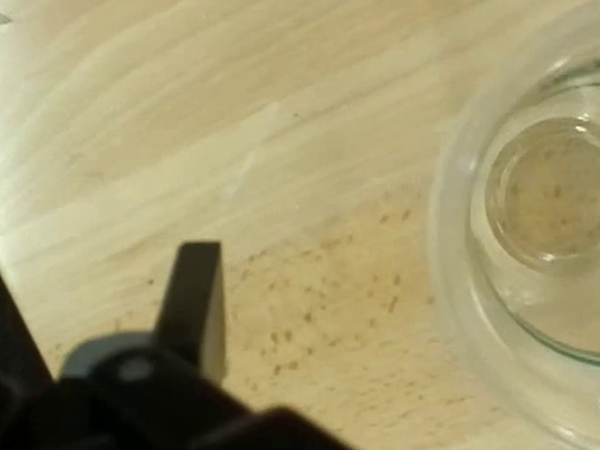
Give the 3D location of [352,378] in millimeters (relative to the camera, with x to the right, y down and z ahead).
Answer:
(17, 48, 274)

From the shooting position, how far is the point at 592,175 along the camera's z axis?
0.260m

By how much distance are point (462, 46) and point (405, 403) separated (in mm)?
112

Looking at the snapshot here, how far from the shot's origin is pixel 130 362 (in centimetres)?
11.4

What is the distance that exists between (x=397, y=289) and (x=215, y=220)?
6.2 centimetres

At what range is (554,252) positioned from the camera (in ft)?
0.861

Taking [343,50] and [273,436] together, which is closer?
[273,436]

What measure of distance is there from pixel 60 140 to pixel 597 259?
174mm

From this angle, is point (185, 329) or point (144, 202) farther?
point (144, 202)

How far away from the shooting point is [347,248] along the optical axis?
10.73 inches

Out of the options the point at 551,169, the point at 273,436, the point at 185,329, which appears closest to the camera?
the point at 273,436

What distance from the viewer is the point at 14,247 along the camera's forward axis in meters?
0.291

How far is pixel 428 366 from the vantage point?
27.0 cm

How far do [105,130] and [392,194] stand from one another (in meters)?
0.095

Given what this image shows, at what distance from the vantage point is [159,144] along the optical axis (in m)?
0.281

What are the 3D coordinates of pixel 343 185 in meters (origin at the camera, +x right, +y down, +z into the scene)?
(0.014, -0.012, 0.272)

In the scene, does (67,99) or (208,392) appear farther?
(67,99)

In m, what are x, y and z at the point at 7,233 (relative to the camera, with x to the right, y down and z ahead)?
(-0.096, 0.003, 0.291)

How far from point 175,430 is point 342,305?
0.176 meters

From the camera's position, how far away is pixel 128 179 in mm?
283

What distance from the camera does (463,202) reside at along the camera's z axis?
0.266 m

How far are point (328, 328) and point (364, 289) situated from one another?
1.7 centimetres

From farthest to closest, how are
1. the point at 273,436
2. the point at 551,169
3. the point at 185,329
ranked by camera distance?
the point at 551,169 > the point at 185,329 > the point at 273,436
